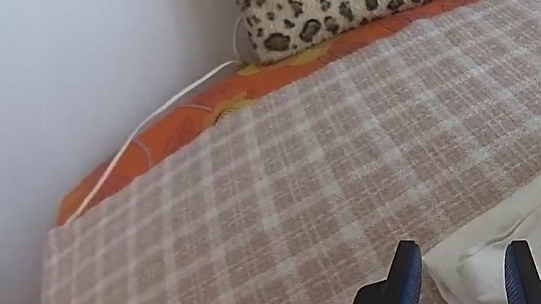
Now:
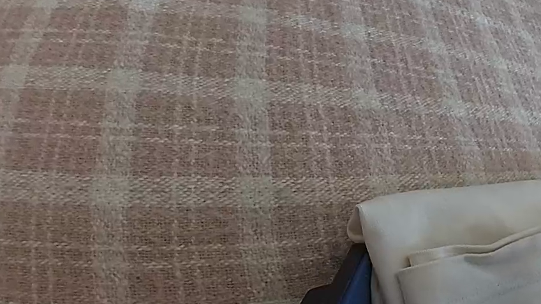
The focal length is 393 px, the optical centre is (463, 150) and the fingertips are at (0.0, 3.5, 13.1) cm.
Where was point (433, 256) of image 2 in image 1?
[470, 254]
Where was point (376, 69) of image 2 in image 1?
[416, 169]
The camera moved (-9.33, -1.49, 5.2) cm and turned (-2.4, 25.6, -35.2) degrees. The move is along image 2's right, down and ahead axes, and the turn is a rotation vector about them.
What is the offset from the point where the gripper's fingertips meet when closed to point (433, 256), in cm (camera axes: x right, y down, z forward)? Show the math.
Match in image 1: (470, 254)
Lens distortion: small
With the camera's turn undone = (470, 254) rotated by (2.4, -25.6, 35.2) degrees = (228, 176)
Shift in x = 228 − 433 = -205 px
Pixels from centre = 228 − 463 = -235 px
Depth = (focal length × move right − pixels from centre × move ahead) ÷ shift = (393 × (-9.33) − (-235) × 5.2) ÷ (-205) = (-3666.69 − (-1222)) ÷ (-205) = -2444.69 ÷ (-205) = 11.9 cm
Right of the camera = (x − centre x) × depth ÷ focal length = (433 − 463) × 11.9 ÷ 393 = -0.9 cm
Down from the camera = (y − centre y) × depth ÷ focal length = (256 − 150) × 11.9 ÷ 393 = 3.2 cm
Offset = (right, down, depth) − fingertips = (-0.9, 3.2, 11.9) − (0.0, 3.5, 13.1) = (-0.9, -0.3, -1.2) cm
Between the fingers? yes
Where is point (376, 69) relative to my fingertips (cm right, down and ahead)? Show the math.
Match in image 1: (416, 169)
Lens distortion: small
With the camera's turn undone = (416, 169) rotated by (2.4, -25.6, 35.2) degrees = (229, 60)
Shift in x = 229 − 376 = -147 px
Pixels from centre = 229 − 463 = -234 px
Depth = (focal length × move right − pixels from centre × move ahead) ÷ shift = (393 × (-9.33) − (-234) × 5.2) ÷ (-147) = (-3666.69 − (-1216.8)) ÷ (-147) = -2449.89 ÷ (-147) = 16.7 cm
Right of the camera ≈ -3.8 cm
Down from the camera ≈ -3.6 cm
Offset = (right, down, depth) − fingertips = (-3.8, -3.6, 16.7) − (0.0, 3.5, 13.1) = (-3.8, -7.1, 3.6) cm
Between the fingers? no
